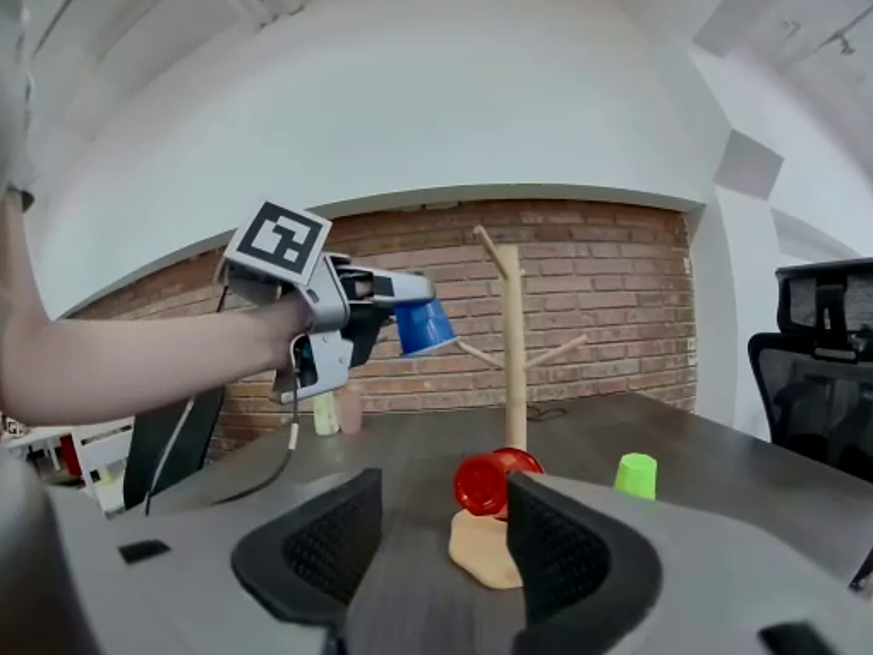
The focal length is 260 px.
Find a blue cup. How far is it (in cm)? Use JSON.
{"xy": [424, 324], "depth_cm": 27.5}
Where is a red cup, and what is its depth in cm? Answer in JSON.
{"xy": [481, 477], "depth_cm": 19.0}
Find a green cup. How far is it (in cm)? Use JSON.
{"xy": [637, 470], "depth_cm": 25.8}
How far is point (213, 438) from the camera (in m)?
0.902
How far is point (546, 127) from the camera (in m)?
0.642
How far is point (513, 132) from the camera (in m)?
0.650
